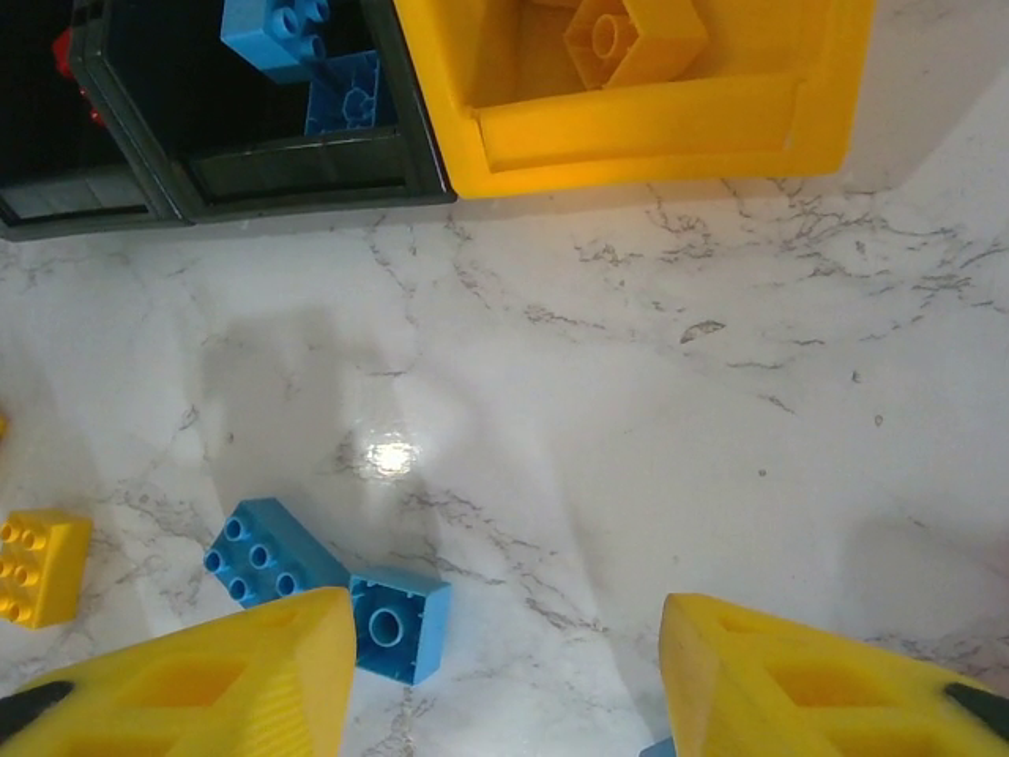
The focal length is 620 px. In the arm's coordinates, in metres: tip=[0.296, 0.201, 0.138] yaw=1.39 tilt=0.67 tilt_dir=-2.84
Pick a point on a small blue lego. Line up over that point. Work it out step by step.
Small blue lego: pixel (275, 32)
Going straight down, the gripper lands at: (639, 545)
Error right in the image ~ -0.114 m
Error up in the image ~ 0.178 m
Image right, in the arm's axes = (cos(yaw), sin(yaw)) = (cos(1.39), sin(1.39)) = (0.180, 0.984)
Image up, in the arm's axes = (-sin(yaw), cos(yaw)) = (-0.984, 0.180)
Move = error right * image right + error up * image up = -0.114 * (0.180, 0.984) + 0.178 * (-0.984, 0.180) = (-0.196, -0.080) m
Goal = tip + move = (0.296, 0.201) + (-0.196, -0.080) = (0.100, 0.121) m
Distance to move = sqrt((-0.196)**2 + (-0.080)**2) = 0.212 m
Lined up already (within 0.02 m)? 0.212 >= 0.02, so no
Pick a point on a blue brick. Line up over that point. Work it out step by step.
Blue brick: pixel (264, 555)
Going straight down, the gripper lands at: (639, 545)
Error right in the image ~ -0.139 m
Error up in the image ~ -0.008 m
Image right, in the arm's axes = (cos(yaw), sin(yaw)) = (cos(1.39), sin(1.39)) = (0.180, 0.984)
Image up, in the arm's axes = (-sin(yaw), cos(yaw)) = (-0.984, 0.180)
Move = error right * image right + error up * image up = -0.139 * (0.180, 0.984) + (-0.008) * (-0.984, 0.180) = (-0.017, -0.138) m
Goal = tip + move = (0.296, 0.201) + (-0.017, -0.138) = (0.279, 0.063) m
Distance to move = sqrt((-0.017)**2 + (-0.138)**2) = 0.139 m
Lined up already (within 0.02 m)? 0.139 >= 0.02, so no
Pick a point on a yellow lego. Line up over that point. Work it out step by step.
Yellow lego: pixel (43, 555)
Going straight down, the gripper lands at: (639, 545)
Error right in the image ~ -0.263 m
Error up in the image ~ -0.013 m
Image right, in the arm's axes = (cos(yaw), sin(yaw)) = (cos(1.39), sin(1.39)) = (0.180, 0.984)
Image up, in the arm's axes = (-sin(yaw), cos(yaw)) = (-0.984, 0.180)
Move = error right * image right + error up * image up = -0.263 * (0.180, 0.984) + (-0.013) * (-0.984, 0.180) = (-0.035, -0.261) m
Goal = tip + move = (0.296, 0.201) + (-0.035, -0.261) = (0.261, -0.060) m
Distance to move = sqrt((-0.035)**2 + (-0.261)**2) = 0.263 m
Lined up already (within 0.02 m)? 0.263 >= 0.02, so no
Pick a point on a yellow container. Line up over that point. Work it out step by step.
Yellow container: pixel (705, 62)
Going straight down, the gripper lands at: (639, 545)
Error right in the image ~ 0.030 m
Error up in the image ~ 0.165 m
Image right, in the arm's axes = (cos(yaw), sin(yaw)) = (cos(1.39), sin(1.39)) = (0.180, 0.984)
Image up, in the arm's axes = (-sin(yaw), cos(yaw)) = (-0.984, 0.180)
Move = error right * image right + error up * image up = 0.030 * (0.180, 0.984) + 0.165 * (-0.984, 0.180) = (-0.157, 0.059) m
Goal = tip + move = (0.296, 0.201) + (-0.157, 0.059) = (0.139, 0.260) m
Distance to move = sqrt((-0.157)**2 + 0.059**2) = 0.168 m
Lined up already (within 0.02 m)? 0.168 >= 0.02, so no
